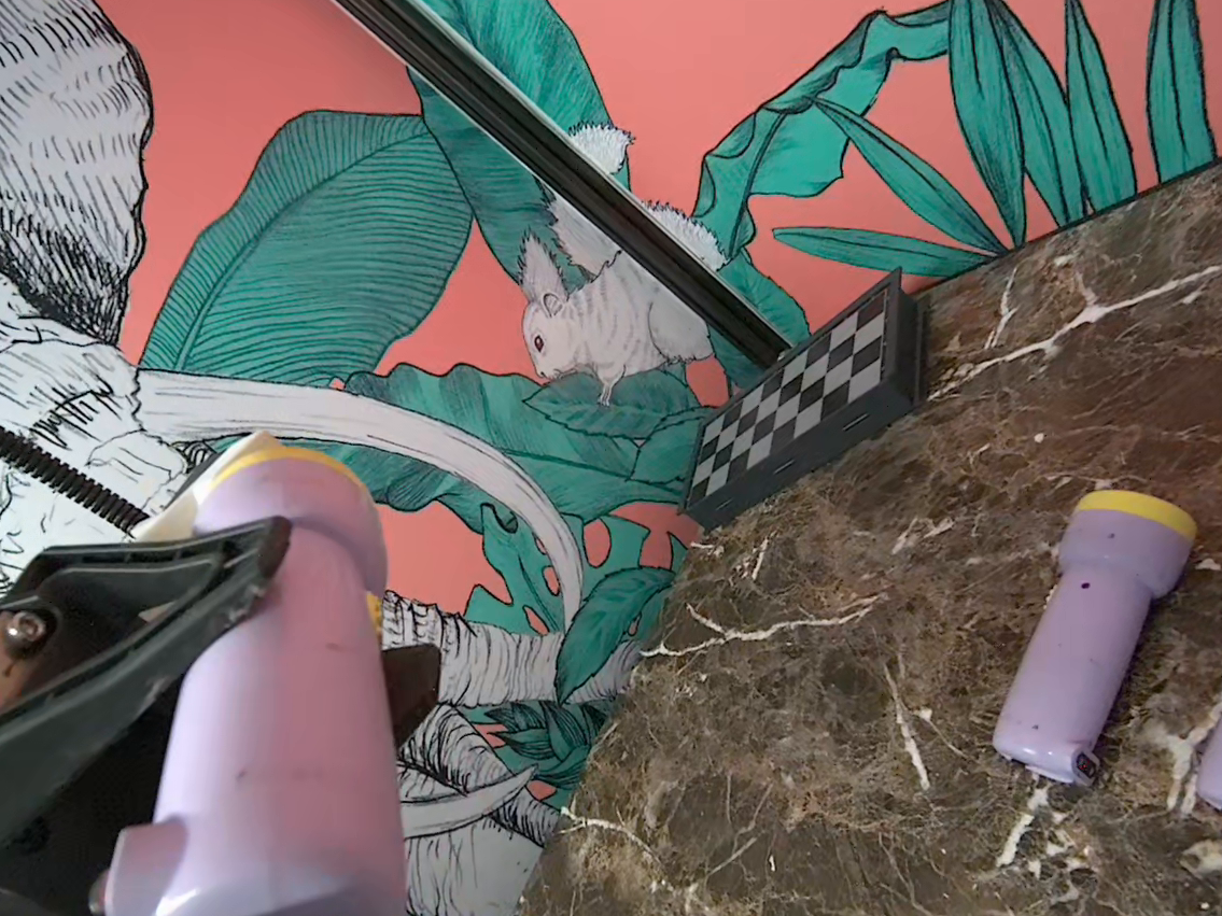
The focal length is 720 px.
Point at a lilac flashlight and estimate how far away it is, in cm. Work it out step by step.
Location: (1128, 536)
Edge pixels: (1032, 768), (1147, 495)
Size in pixels = sqrt((1147 - 1032)^2 + (768 - 495)^2) = 296 px
True size ≈ 12.1 cm
Depth = focal length * true size / size in pixels = 720 * 12.1 / 296 = 29.4 cm
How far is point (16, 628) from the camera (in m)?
0.153
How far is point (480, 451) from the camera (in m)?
0.722
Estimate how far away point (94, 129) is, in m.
0.609
